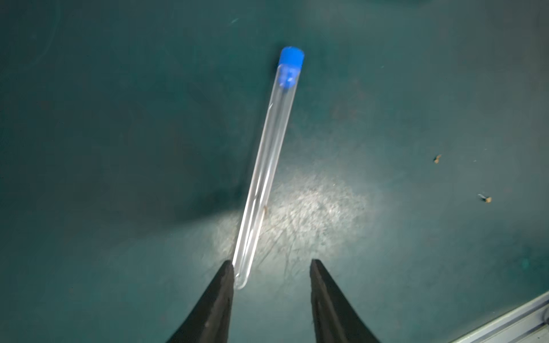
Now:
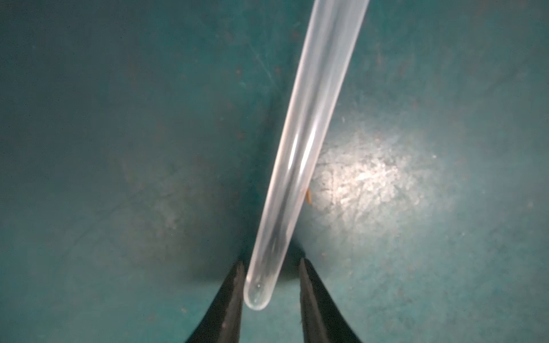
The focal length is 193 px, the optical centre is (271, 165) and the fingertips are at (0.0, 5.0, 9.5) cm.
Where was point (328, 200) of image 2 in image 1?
[284, 213]
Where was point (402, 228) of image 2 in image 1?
[326, 226]
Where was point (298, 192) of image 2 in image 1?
[261, 207]
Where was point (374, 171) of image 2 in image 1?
[306, 194]
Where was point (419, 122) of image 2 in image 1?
[324, 168]
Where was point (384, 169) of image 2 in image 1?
[311, 193]
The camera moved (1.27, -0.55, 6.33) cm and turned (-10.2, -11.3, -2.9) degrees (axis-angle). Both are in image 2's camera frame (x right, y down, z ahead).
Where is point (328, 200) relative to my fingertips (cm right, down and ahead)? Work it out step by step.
Same point in image 1: (284, 213)
Lens distortion: small, but non-square pixels can throw off triangulation
Depth ≈ 8.6 cm
Right of the camera ≈ 2.5 cm
Down from the camera ≈ 1.4 cm
From the fingertips = (right, down, depth) − fingertips = (2.5, 1.4, 8.6) − (0.0, 5.0, 9.5) = (2.5, -3.6, -0.9) cm
Would closing now pinch that exact spot? no
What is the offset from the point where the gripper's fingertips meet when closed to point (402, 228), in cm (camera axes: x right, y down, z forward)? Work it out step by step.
Same point in image 1: (326, 226)
Lens distortion: small
Without the rotation = (326, 226) rotated by (10.2, 11.3, 2.9) degrees = (364, 197)
Disparity in x = 364 − 402 = -38 px
Pixels from centre = 364 − 271 = 93 px
Depth = (focal length × move right − pixels from centre × move ahead) ÷ disparity = (193 × 1.27 − 93 × 6.33) ÷ (-38) = (245.11 − 588.69) ÷ (-38) = -343.58 ÷ (-38) = 9.0 cm
Right of the camera ≈ 6.2 cm
Down from the camera ≈ 2.8 cm
From the fingertips = (right, down, depth) − fingertips = (6.2, 2.8, 9.0) − (0.0, 5.0, 9.5) = (6.2, -2.2, -0.5) cm
Would closing now pinch that exact spot? no
